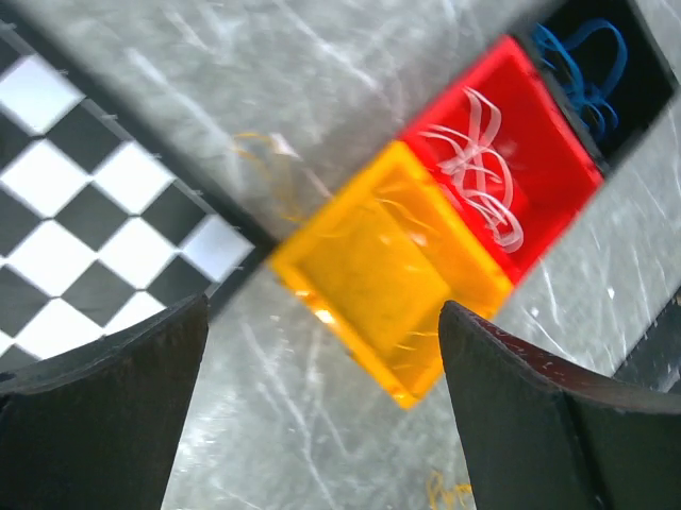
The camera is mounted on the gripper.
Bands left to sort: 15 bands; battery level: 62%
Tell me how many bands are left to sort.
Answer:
There are 15 bands left to sort.
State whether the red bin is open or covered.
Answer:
Open, with no cover.
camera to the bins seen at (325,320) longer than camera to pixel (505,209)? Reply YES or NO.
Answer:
NO
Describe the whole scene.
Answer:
A grey marbled surface holds a row of yellow, red and black open bins, with thin stringy bands in and around them. A black-and-white checkered board lies to the left, and two dark gripper fingers reach in from the bottom of the view.
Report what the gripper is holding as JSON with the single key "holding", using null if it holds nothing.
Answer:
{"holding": null}
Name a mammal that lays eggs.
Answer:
The platypus is a mammal that lays eggs.
